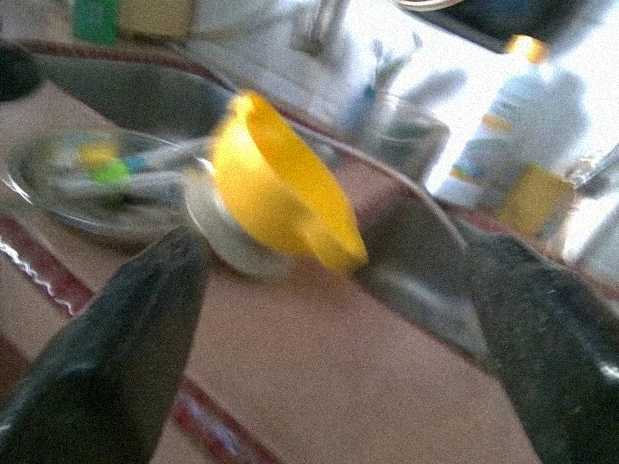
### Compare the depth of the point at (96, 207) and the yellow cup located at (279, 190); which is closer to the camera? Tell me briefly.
The yellow cup located at (279, 190), I think.

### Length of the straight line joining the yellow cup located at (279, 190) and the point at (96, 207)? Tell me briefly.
The distance is about 5.2 inches.

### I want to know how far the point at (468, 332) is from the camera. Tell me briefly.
Looks like 19.5 inches.

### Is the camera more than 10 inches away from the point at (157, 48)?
Yes.

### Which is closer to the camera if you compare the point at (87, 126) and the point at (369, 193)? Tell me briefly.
The closer one is the point at (87, 126).

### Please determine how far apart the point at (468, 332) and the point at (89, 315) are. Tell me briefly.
Estimated: 20.1 inches.

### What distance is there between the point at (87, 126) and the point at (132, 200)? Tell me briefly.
Close to 5.2 inches.

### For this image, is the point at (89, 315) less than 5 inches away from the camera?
Yes.

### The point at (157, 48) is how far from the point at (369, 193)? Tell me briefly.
The distance is about 20.4 inches.

